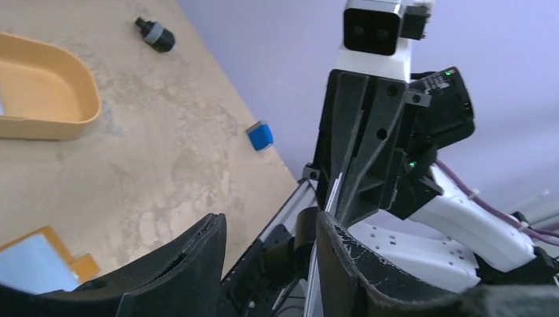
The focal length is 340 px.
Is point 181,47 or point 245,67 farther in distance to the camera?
point 245,67

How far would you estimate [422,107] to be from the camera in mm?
260

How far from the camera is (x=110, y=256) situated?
36.3 cm

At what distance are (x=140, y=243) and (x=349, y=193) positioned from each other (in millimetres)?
285

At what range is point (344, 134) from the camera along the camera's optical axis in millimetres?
241

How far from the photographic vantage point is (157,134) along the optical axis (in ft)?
1.662

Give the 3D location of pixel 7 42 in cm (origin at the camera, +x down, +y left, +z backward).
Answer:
(-11.9, 27.8, -35.3)

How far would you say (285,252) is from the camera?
49.1 centimetres

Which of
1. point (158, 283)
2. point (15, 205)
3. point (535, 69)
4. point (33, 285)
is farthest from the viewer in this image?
point (535, 69)

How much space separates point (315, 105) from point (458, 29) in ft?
0.977

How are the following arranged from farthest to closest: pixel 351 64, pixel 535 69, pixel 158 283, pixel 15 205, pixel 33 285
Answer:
pixel 535 69
pixel 15 205
pixel 33 285
pixel 351 64
pixel 158 283

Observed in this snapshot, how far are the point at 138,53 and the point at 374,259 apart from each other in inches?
22.40

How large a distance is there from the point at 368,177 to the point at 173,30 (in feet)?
1.870

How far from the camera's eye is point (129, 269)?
0.272 feet

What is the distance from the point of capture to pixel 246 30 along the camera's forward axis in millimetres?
725

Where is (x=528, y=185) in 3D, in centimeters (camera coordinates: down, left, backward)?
(5.2, -48.0, -63.6)

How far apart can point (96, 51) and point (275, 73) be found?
13.77 inches

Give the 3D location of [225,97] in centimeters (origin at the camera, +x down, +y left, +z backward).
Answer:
(-12.5, 11.1, -70.6)

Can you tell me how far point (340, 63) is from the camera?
268mm

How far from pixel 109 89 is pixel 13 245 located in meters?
0.247

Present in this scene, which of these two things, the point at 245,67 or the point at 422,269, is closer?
the point at 422,269

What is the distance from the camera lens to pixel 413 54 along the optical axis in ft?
2.075

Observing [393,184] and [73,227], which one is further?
[73,227]
